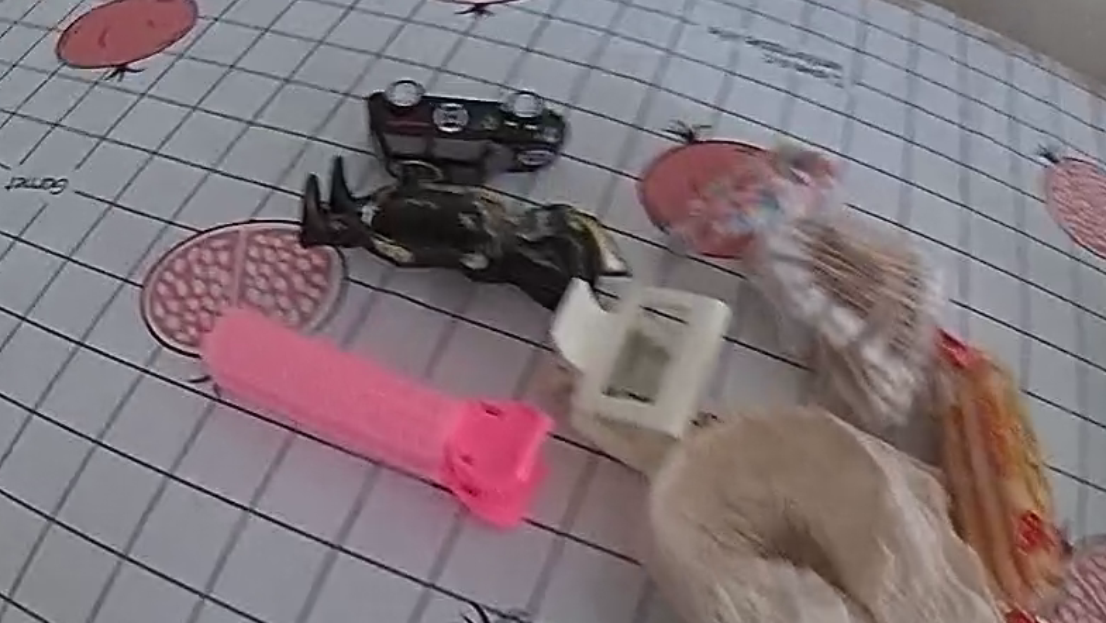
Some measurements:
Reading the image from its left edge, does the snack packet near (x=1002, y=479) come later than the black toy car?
yes
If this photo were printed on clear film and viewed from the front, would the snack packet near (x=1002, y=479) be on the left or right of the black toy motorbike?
right
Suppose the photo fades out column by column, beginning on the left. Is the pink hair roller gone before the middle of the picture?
yes
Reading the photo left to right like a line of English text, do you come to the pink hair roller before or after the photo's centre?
before
